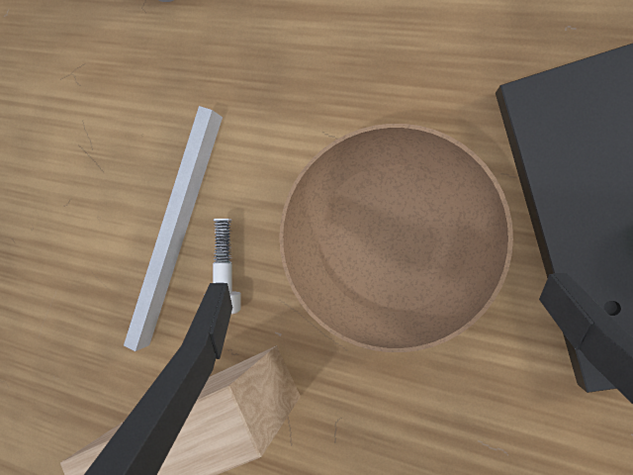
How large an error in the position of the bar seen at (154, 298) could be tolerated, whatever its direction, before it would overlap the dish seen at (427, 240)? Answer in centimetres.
6 cm.
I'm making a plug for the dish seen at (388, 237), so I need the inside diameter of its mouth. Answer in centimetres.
10 cm.
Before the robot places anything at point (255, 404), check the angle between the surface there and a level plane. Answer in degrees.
90 degrees.
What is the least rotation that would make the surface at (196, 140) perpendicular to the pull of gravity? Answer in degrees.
2 degrees.
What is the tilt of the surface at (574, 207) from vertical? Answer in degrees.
90 degrees.
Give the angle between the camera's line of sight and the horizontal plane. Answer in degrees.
77 degrees.
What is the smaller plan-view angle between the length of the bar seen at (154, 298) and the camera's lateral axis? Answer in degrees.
70 degrees.
